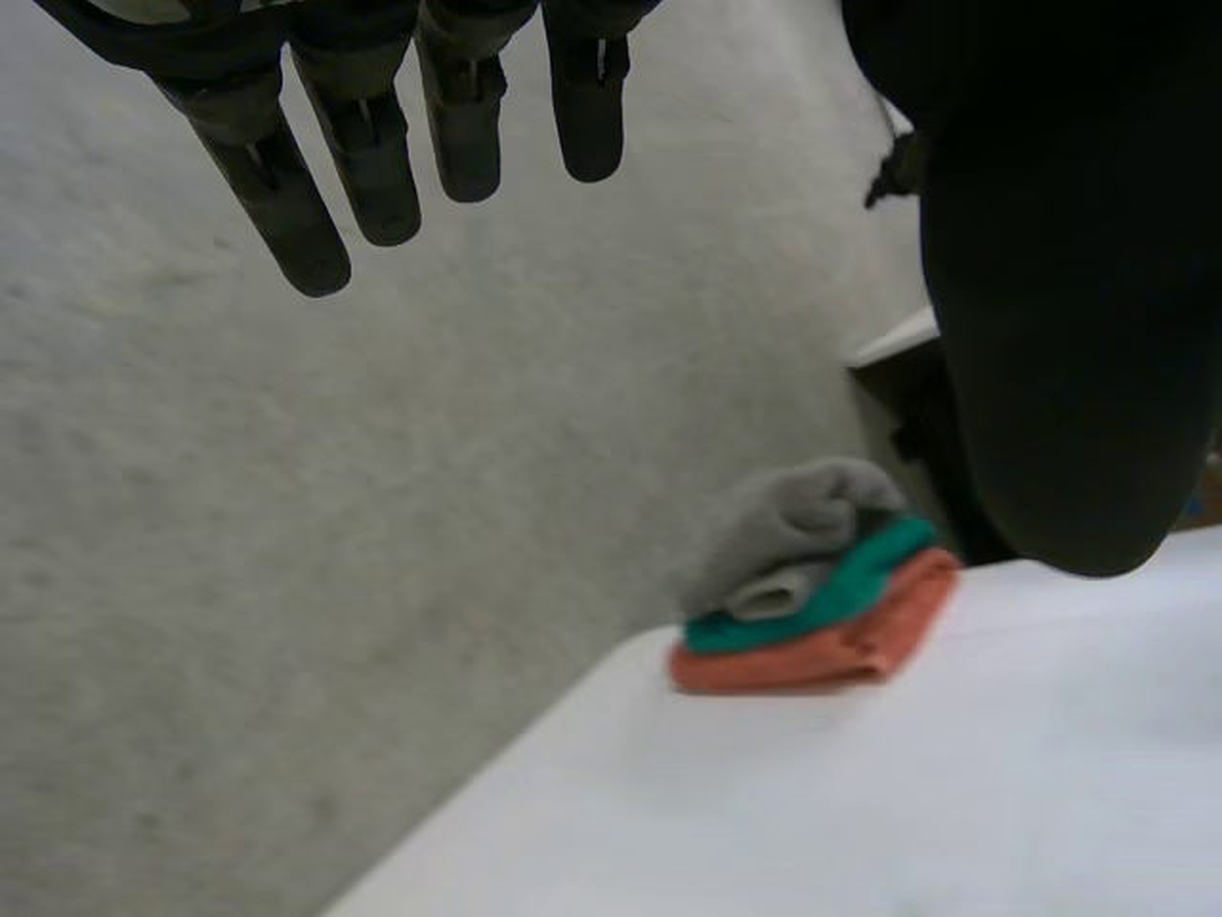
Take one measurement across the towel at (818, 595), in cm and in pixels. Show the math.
True span ≈ 23.2 cm
Edge pixels: (702, 653), (935, 538)
Span in the image = √((935 - 702)² + (653 - 538)²) = 260 px
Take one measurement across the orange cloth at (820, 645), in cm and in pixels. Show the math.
True span ≈ 24.2 cm
Edge pixels: (692, 693), (946, 598)
Span in the image = √((946 - 692)² + (693 - 598)²) = 271 px
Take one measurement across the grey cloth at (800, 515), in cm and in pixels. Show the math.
True span ≈ 19.2 cm
Edge pixels: (696, 616), (857, 461)
Span in the image = √((857 - 696)² + (616 - 461)²) = 223 px
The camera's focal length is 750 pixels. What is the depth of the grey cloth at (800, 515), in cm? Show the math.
Distance from the camera = focal length · true span / span in the image = 750 · 19.2 / 223 = 64.6 cm
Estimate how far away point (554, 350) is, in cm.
103.1
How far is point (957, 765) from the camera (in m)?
0.445
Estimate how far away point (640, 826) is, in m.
0.537
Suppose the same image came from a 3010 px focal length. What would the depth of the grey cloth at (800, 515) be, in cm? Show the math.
Distance from the camera = focal length · true span / span in the image = 3010 · 19.2 / 223 = 259.2 cm
